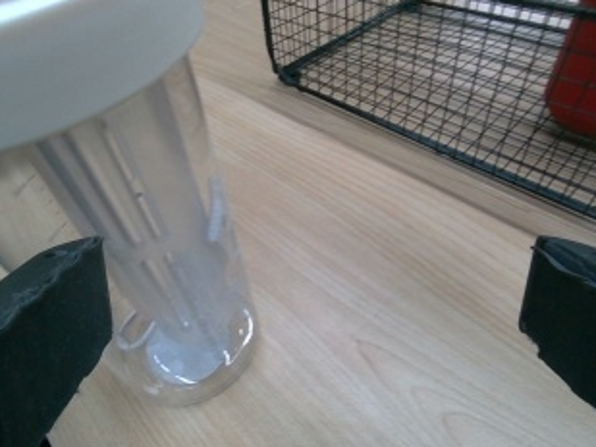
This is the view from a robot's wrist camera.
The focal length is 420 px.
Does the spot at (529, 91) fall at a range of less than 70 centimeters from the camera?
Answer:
Yep.
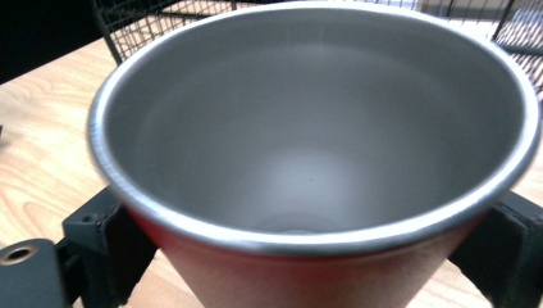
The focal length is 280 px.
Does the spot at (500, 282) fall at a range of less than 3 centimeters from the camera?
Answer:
Nope.
